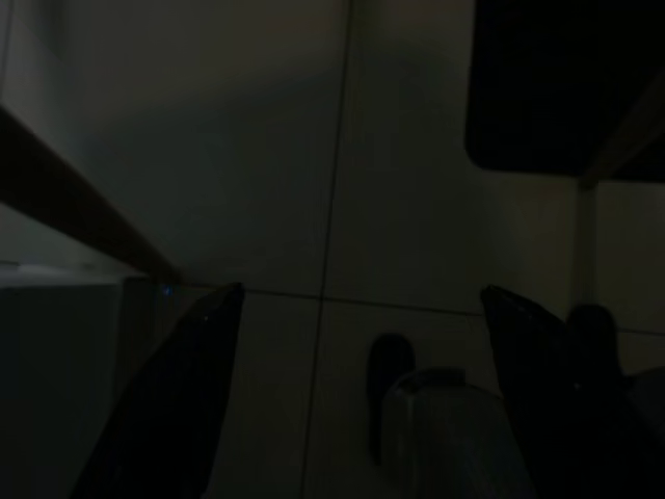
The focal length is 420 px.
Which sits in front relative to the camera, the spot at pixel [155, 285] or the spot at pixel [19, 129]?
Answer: the spot at pixel [19, 129]
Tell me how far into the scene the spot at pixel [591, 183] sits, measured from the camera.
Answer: approximately 60.6 cm
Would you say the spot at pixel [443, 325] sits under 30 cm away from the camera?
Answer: no
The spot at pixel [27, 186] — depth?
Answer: approximately 25.3 cm
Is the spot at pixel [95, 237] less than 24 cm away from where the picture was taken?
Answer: no
